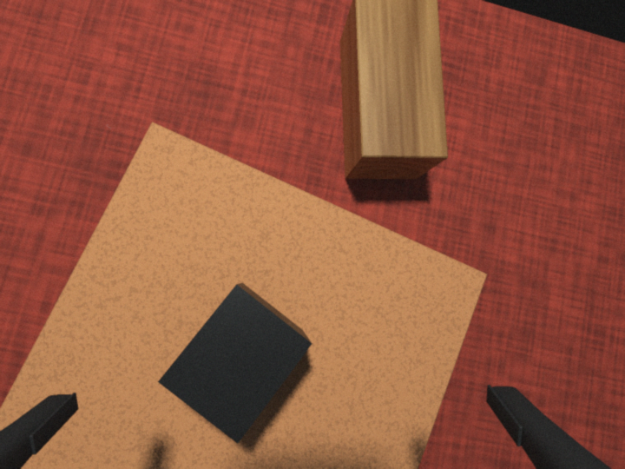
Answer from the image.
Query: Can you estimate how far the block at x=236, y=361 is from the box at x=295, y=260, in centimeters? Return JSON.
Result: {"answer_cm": 6.2}
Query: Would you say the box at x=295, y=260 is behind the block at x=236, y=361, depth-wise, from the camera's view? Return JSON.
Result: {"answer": true}
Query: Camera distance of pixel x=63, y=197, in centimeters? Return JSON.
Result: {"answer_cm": 21.8}
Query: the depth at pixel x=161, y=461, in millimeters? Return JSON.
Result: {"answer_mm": 175}
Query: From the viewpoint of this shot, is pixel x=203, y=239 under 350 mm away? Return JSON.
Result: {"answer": true}
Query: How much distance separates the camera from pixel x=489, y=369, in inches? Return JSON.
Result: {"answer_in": 9.3}
